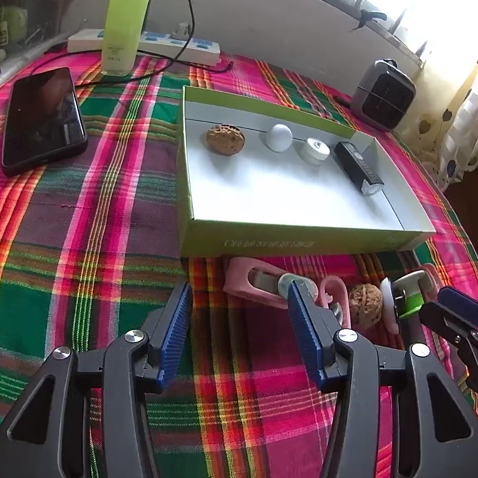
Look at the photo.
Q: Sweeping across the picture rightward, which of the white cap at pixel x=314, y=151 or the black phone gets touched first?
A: the black phone
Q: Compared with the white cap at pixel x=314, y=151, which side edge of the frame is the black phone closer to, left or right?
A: left
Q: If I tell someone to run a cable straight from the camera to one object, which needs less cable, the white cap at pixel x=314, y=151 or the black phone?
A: the black phone
